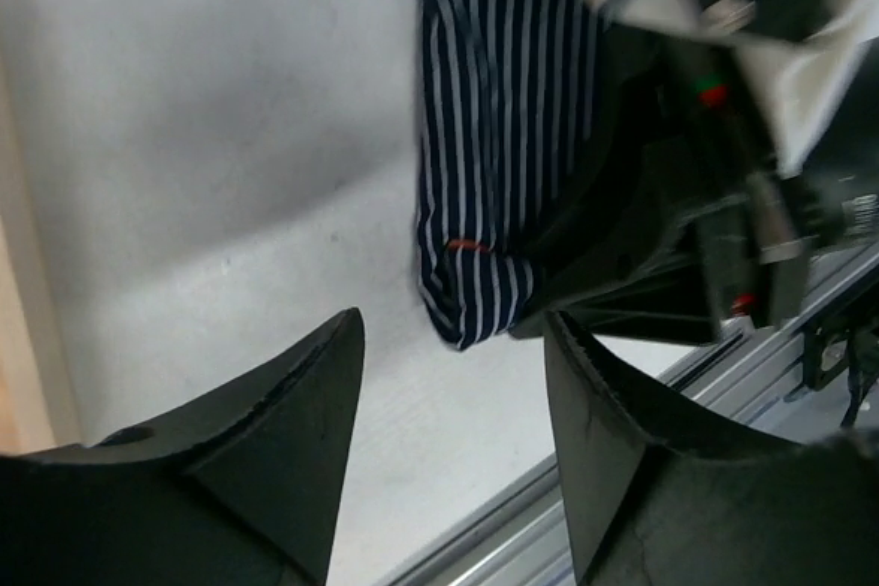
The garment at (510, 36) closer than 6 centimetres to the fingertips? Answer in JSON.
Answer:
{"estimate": false}
